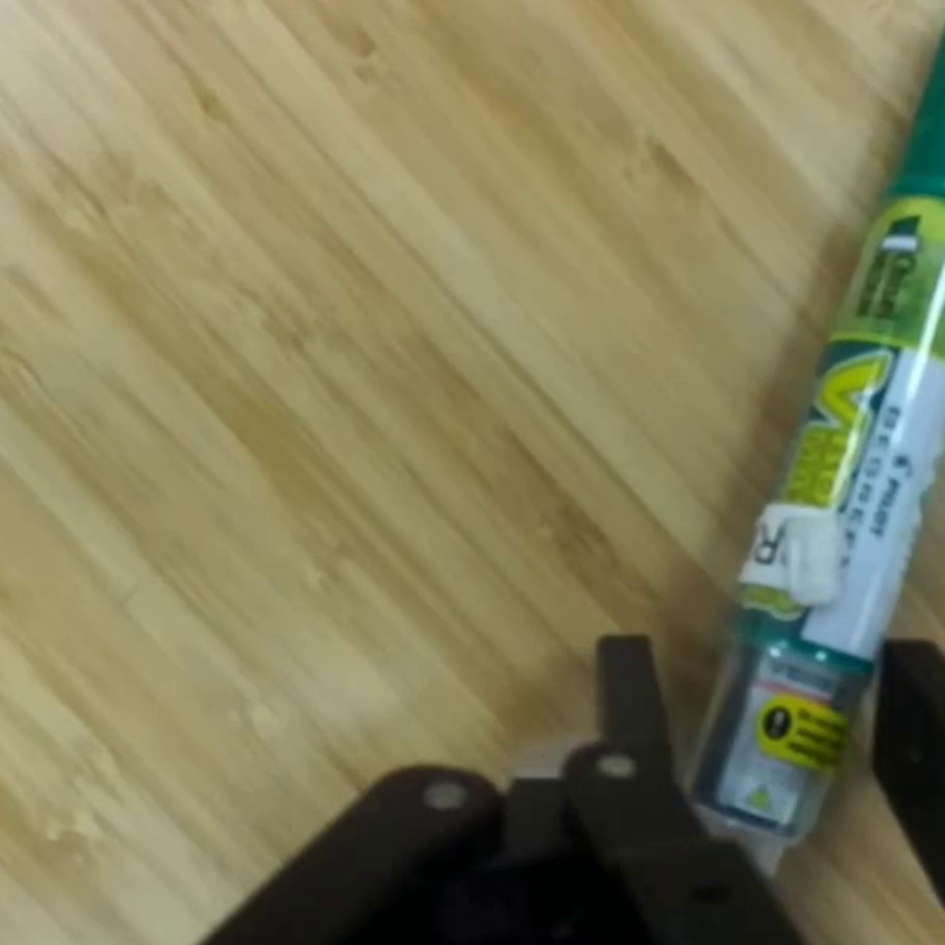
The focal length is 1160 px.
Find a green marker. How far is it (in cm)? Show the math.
Location: (877, 409)
Edges: (808, 402), (944, 447)
Size in pixels = √((944 - 808)² + (447 - 402)²) = 143 px
Real size ≈ 2.0 cm
Depth = focal length × real size / size in pixels = 1160 × 2.0 / 143 = 16.2 cm
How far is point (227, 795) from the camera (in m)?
0.176
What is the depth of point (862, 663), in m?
0.158
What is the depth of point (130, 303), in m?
0.174
